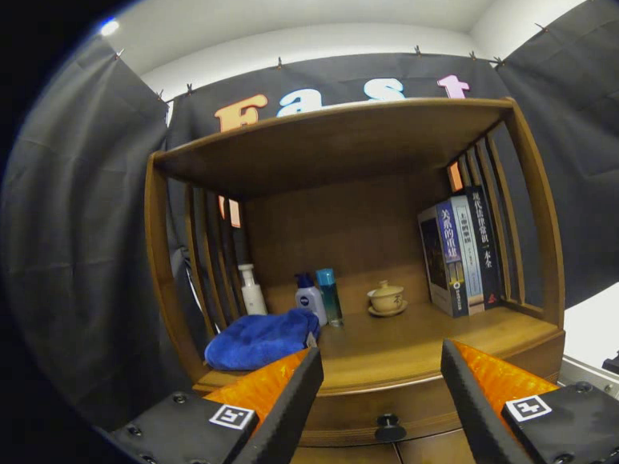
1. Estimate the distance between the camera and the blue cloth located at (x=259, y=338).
approximately 39cm
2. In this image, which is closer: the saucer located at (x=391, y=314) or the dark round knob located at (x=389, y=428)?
the dark round knob
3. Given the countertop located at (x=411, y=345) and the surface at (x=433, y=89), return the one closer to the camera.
the countertop located at (x=411, y=345)
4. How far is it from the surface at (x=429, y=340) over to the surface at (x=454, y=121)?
approximately 43cm
